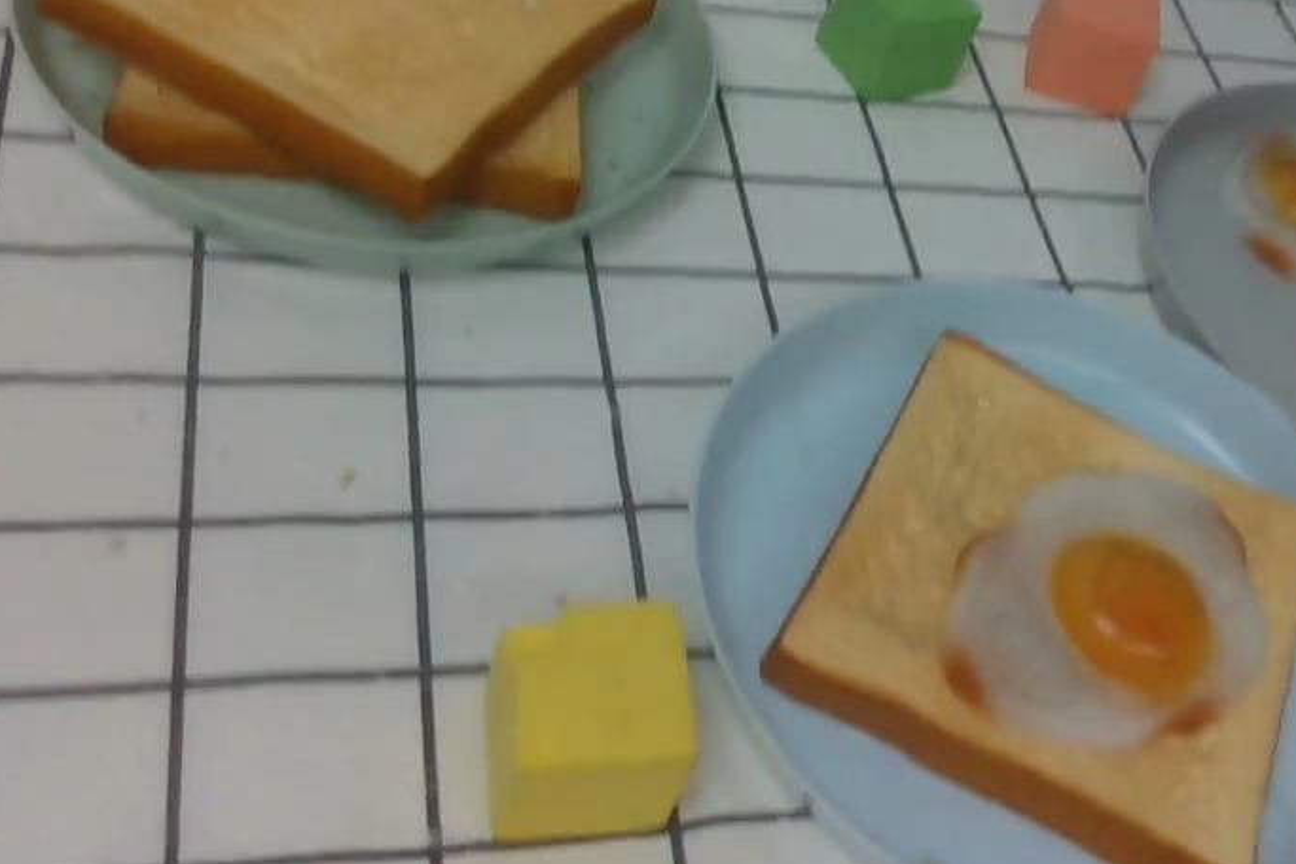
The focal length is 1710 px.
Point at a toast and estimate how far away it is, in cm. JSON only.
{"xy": [1160, 802], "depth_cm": 37.6}
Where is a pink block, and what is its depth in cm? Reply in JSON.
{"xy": [1092, 35], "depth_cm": 57.9}
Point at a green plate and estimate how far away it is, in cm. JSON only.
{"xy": [292, 218], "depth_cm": 44.2}
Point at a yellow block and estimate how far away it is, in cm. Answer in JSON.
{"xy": [588, 707], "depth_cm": 33.9}
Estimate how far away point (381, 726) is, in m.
0.36
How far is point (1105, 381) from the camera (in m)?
0.49
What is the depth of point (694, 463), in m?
0.41
